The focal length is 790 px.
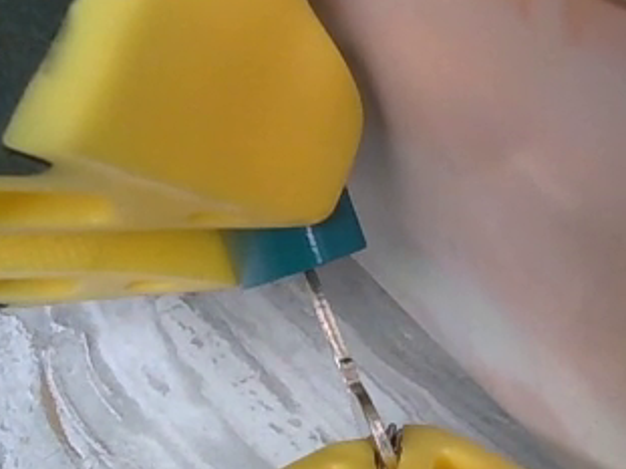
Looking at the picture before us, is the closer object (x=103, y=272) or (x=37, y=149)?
(x=37, y=149)

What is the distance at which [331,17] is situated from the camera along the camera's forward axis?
0.09 m

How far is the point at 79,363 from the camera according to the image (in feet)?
0.61

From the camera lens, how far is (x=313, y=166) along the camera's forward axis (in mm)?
81

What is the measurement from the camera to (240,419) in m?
0.17

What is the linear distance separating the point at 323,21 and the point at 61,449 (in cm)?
12.1

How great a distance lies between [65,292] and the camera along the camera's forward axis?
103 millimetres

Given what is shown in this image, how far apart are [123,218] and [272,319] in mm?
110

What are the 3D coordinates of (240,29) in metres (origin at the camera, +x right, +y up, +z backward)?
(-0.006, 0.018, -0.070)

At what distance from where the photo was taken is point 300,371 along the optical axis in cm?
17.5

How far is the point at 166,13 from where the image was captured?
0.06 m

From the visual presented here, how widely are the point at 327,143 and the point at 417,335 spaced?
100 millimetres

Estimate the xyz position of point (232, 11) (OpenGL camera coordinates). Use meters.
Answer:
(-0.007, 0.020, -0.069)

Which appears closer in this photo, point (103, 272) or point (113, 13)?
point (113, 13)

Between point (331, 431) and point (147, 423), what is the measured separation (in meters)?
0.04

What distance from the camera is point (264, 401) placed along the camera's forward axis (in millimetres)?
173

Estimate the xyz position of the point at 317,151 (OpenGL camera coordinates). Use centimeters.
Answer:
(0.1, 0.9, -8.1)

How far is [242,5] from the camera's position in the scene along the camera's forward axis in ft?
0.23

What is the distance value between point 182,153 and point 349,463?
40 millimetres

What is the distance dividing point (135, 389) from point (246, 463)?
0.103 ft
